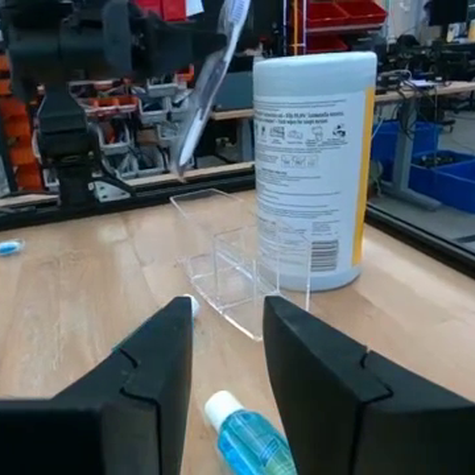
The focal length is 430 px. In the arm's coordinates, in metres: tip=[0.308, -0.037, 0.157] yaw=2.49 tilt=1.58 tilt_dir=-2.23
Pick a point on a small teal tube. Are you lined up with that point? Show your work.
Small teal tube: pixel (243, 436)
Where the gripper would land if lowered vertically: below the picture
Error right in the picture ≈ 0.008 m
Error up in the picture ≈ 0.093 m
Picture right, in the arm's axes = (cos(yaw), sin(yaw)) = (cos(2.49), sin(2.49)) = (-0.795, 0.606)
Picture up, in the arm's axes = (-sin(yaw), cos(yaw)) = (-0.606, -0.795)
Move = error right * picture right + error up * picture up = 0.008 * (-0.795, 0.606) + 0.093 * (-0.606, -0.795) = (-0.063, -0.069) m
Target = tip + move = (0.308, -0.037) + (-0.063, -0.069) = (0.245, -0.106) m
Length of the move = sqrt((-0.063)^2 + (-0.069)^2) = 0.093 m
Lined up (within 0.02 m)? 0.093 >= 0.02, so no
